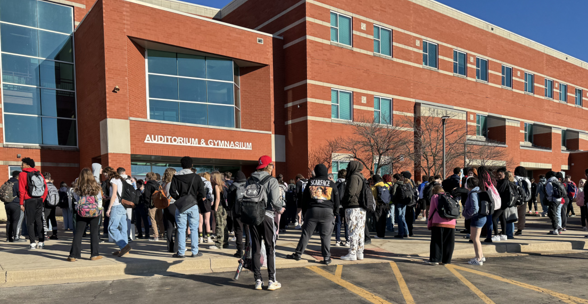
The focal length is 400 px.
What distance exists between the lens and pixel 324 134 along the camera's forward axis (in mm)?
23141

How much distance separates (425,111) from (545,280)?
21526 mm

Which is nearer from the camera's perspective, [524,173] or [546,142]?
[524,173]

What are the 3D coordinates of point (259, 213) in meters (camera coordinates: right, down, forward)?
(-0.51, 0.91, 5.93)

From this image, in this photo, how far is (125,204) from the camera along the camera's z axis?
8.98 metres

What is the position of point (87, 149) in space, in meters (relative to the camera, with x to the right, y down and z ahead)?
(-10.62, -0.13, 20.70)

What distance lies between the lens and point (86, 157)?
820 inches

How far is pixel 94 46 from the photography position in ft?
63.8

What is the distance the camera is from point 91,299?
18.6ft

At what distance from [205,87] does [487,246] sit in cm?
1650

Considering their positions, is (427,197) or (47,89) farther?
(47,89)

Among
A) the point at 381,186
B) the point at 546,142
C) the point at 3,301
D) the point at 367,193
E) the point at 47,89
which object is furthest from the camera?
the point at 546,142

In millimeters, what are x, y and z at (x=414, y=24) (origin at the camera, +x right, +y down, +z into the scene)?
(8068, -8514, 26985)

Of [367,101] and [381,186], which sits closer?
[381,186]

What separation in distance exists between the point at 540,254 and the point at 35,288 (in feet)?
32.9

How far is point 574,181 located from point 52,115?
42.7 m

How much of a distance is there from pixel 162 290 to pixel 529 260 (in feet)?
23.8

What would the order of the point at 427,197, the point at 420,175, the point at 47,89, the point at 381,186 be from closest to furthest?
the point at 381,186 → the point at 427,197 → the point at 47,89 → the point at 420,175

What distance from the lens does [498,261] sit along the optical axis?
8.32 m

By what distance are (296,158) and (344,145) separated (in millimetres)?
2877

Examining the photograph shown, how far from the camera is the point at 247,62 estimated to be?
22.8 m

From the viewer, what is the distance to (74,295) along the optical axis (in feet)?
19.3

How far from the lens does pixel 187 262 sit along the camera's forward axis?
761cm
